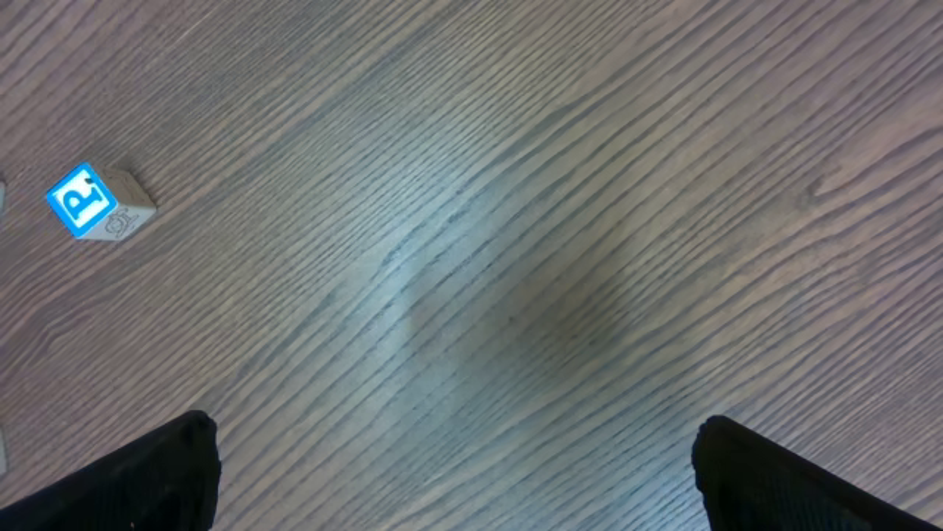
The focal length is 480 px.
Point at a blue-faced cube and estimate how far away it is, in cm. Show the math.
Location: (99, 201)
Edges: (69, 228), (132, 177)
Apparent size = √((132 - 69)² + (228 - 177)²) = 81 px
Real size ≈ 4.1 cm
Depth = focal length · real size / apparent size = 480 · 4.1 / 81 = 24.3 cm
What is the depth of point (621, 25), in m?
0.26
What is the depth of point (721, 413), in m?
0.26
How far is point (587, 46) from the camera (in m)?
0.26
